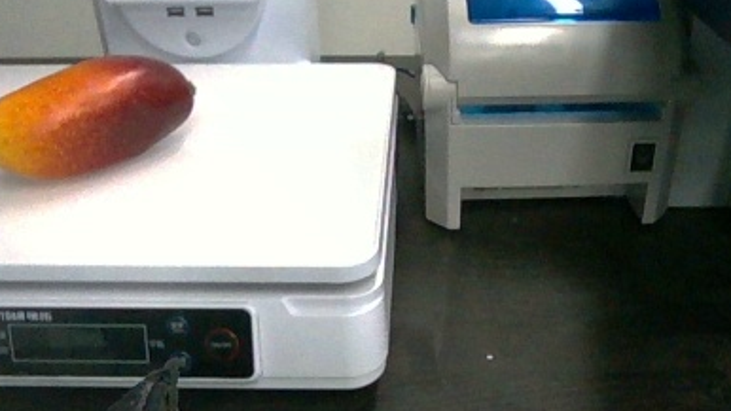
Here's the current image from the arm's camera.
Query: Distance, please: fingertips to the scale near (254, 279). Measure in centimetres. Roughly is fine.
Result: That's about 27 centimetres.
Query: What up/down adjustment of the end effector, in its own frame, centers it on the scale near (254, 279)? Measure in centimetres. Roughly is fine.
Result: The up/down offset of the scale near (254, 279) from the tool axis, in the gripper's frame, is 13 centimetres down.
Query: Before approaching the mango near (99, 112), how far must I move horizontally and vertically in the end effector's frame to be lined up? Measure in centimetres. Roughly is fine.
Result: In gripper coordinates, pointing the fingers straight at the mango near (99, 112) calls for a shift of 18 centimetres to the left and 8 centimetres down.
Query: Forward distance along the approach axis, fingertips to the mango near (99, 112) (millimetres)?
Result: 304 millimetres forward.
